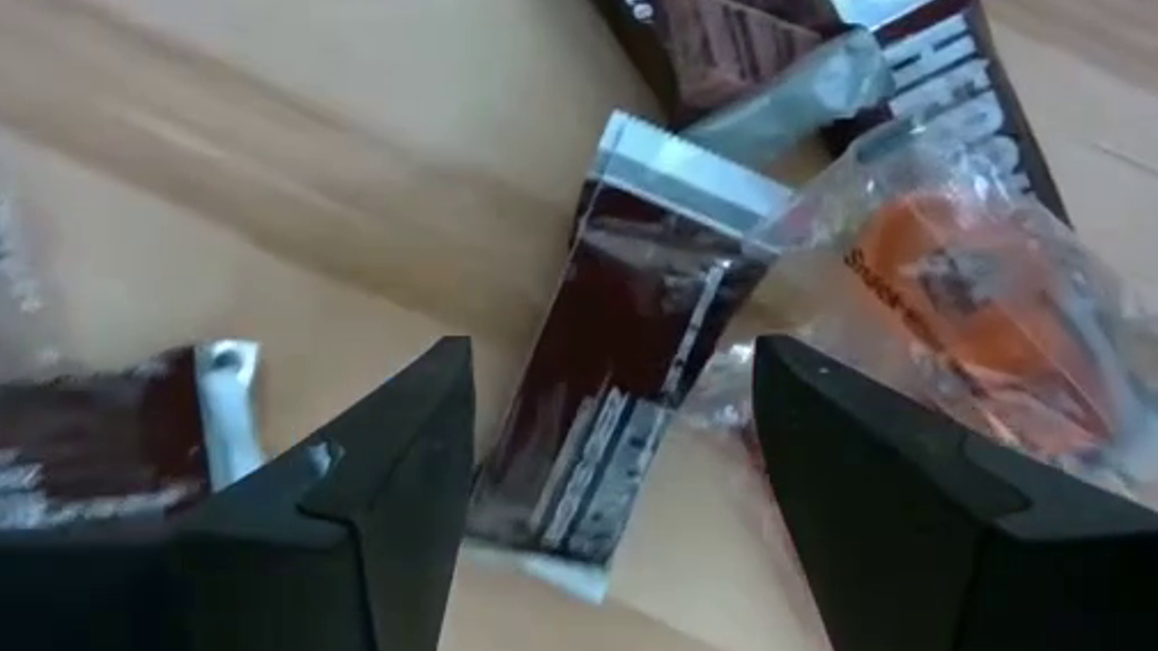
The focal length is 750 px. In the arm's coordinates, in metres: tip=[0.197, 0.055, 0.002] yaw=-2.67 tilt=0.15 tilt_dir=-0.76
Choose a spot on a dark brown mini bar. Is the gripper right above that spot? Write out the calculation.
Dark brown mini bar: pixel (623, 357)
Spot straight below the gripper: (634, 367)
Error right in the image ≈ -0.001 m
Error up in the image ≈ 0.002 m
Image right, in the arm's axes = (cos(yaw), sin(yaw)) = (cos(-2.67), sin(-2.67)) = (-0.891, -0.454)
Image up, in the arm's axes = (-sin(yaw), cos(yaw)) = (0.454, -0.891)
Move = error right × image right + error up × image up = -0.001 × (-0.891, -0.454) + 0.002 × (0.454, -0.891) = (0.002, -0.001) m
Target = tip + move = (0.197, 0.055) + (0.002, -0.001) = (0.199, 0.054) m
Distance to move = √(0.002² + (-0.001)²) = 0.002 m
Lined up (within 0.02 m)? 0.002 < 0.02, so yes
